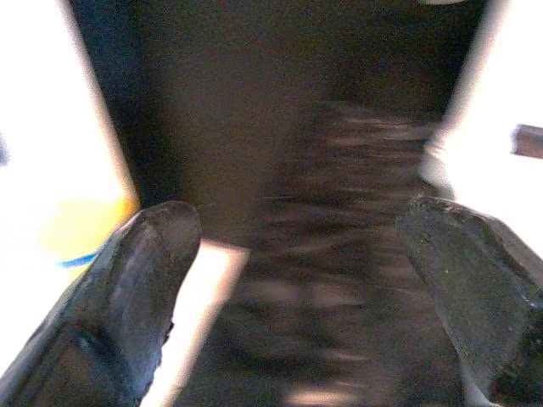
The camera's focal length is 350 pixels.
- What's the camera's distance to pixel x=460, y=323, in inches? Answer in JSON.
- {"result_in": 2.9}
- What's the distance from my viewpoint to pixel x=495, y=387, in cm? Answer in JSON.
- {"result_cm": 6.5}
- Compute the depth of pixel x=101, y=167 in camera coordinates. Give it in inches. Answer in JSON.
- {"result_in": 33.4}
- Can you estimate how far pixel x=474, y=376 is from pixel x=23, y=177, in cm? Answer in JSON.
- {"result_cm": 110.7}
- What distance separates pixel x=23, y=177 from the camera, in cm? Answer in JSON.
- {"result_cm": 90.6}
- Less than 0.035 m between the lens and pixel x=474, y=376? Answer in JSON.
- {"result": false}
